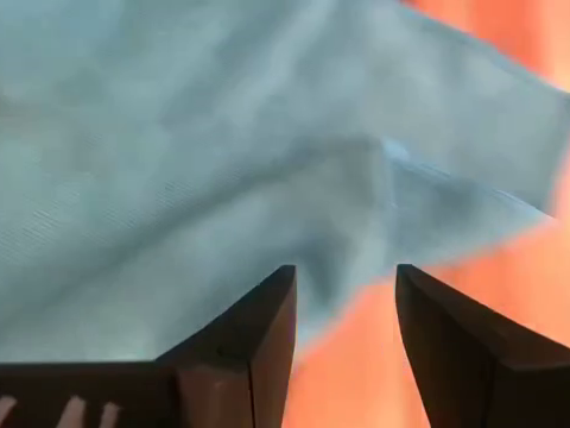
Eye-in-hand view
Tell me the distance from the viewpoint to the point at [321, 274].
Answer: 16.4 centimetres.
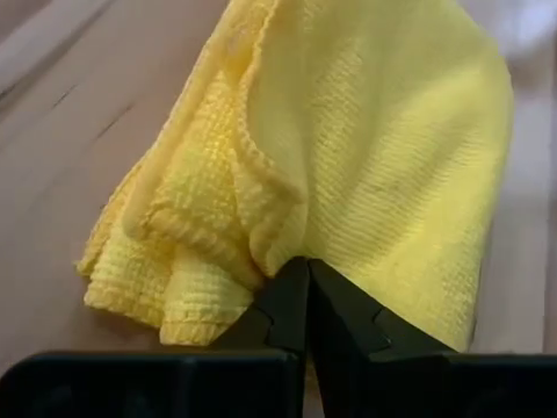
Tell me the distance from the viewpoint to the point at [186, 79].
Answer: 11.1 centimetres.
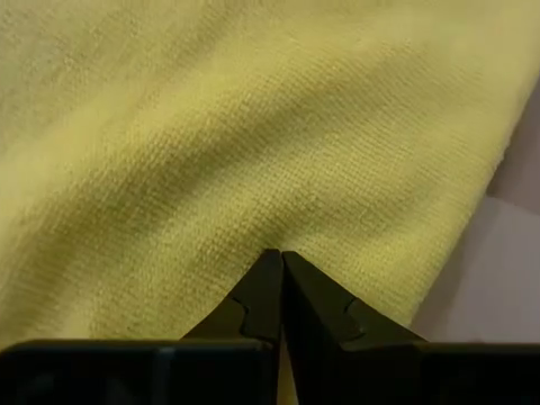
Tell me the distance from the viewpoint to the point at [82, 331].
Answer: 9.3 centimetres.
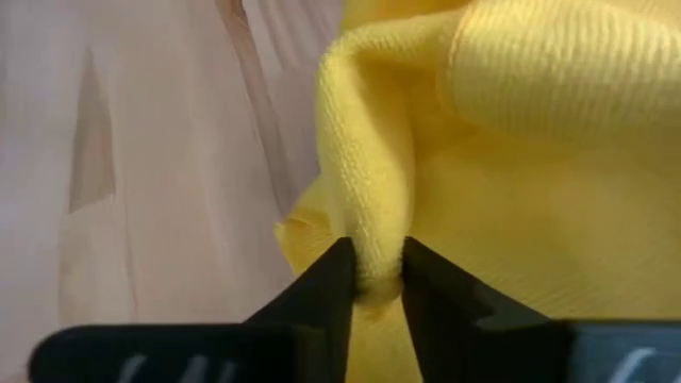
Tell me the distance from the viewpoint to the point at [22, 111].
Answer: 21.4 centimetres.
